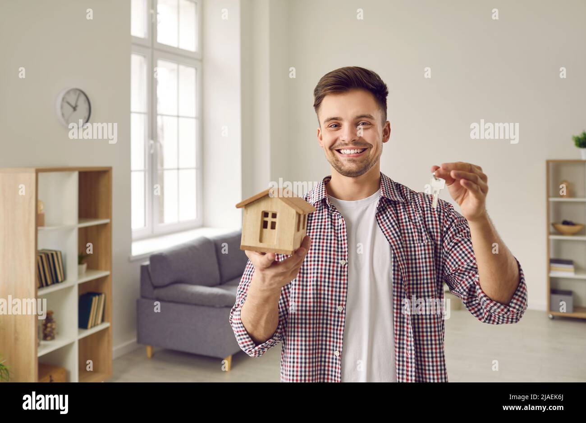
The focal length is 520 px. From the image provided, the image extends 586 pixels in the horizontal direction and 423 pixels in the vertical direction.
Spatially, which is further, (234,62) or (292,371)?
(234,62)

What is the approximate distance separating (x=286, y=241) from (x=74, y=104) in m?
3.10

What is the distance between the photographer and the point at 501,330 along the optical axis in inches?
185

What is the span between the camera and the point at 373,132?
1277 millimetres

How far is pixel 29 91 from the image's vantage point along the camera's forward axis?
130 inches

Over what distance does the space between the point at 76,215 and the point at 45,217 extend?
0.25 m

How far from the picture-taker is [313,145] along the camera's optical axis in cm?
613

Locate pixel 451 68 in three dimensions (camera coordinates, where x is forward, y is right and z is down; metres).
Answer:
(5.48, 1.67, -1.51)

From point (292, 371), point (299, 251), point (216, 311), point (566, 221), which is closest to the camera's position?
point (299, 251)

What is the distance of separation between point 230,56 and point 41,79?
2.41 meters

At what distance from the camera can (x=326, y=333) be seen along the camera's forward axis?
130 centimetres

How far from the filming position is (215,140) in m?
5.62

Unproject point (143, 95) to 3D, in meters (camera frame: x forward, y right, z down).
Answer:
(4.75, -1.37, -1.06)

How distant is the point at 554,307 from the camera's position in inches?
196

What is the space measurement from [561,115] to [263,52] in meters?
3.13

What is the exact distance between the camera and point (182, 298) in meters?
3.88

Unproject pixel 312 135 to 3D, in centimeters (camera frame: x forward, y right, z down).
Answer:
(612, 23, -89)

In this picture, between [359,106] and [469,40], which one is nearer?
[359,106]

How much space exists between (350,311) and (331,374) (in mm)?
161

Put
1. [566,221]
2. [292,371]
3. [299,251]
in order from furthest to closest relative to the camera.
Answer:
1. [566,221]
2. [292,371]
3. [299,251]

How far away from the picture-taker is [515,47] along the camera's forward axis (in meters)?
5.25

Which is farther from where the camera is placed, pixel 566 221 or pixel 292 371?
pixel 566 221

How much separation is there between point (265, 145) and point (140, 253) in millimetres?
2041
